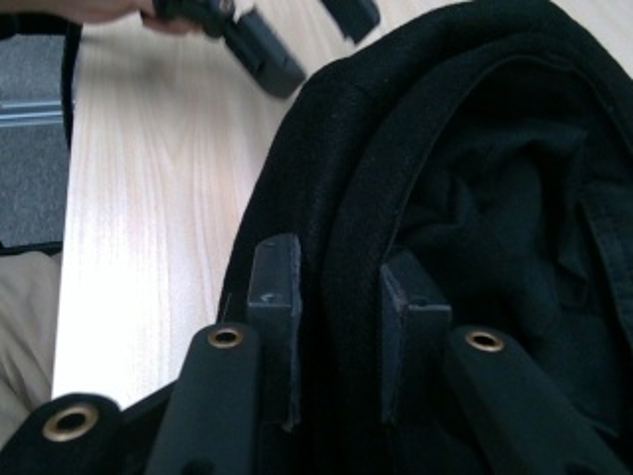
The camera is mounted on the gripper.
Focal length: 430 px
the spot at pixel (402, 394) distance to camera (cm): 7.4
camera depth of the spot at pixel (8, 143) (cm): 105.6
measured depth of the spot at pixel (442, 307) (cm): 7.0
the spot at pixel (149, 38) depth from viewpoint (cm): 34.2
deeper of the spot at pixel (289, 82) and the spot at pixel (173, 121): spot at pixel (173, 121)
distance camera to the spot at pixel (275, 121) (cm): 31.1
